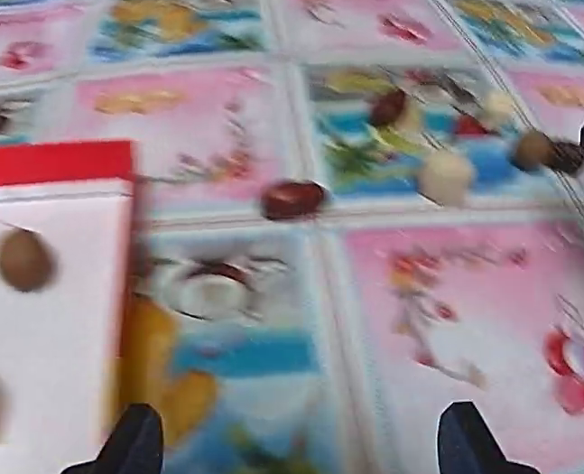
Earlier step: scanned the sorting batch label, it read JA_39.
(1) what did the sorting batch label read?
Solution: JA_39
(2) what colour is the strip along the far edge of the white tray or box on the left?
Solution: red
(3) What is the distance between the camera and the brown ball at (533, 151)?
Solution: 28.1 cm
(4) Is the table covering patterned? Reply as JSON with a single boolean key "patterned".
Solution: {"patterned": true}
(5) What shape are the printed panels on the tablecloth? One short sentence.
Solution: The printed panels are four-sided, like square tiles.
